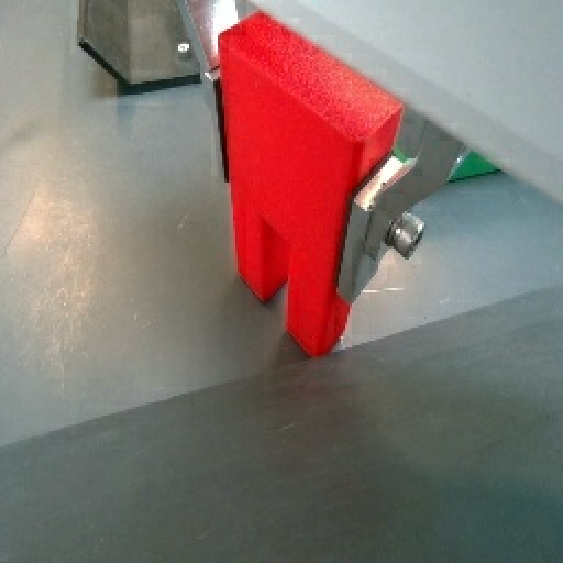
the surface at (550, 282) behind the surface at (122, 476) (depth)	10 cm
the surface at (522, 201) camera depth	24 cm
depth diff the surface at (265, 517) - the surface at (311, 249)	-6 cm
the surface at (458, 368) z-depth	13 cm
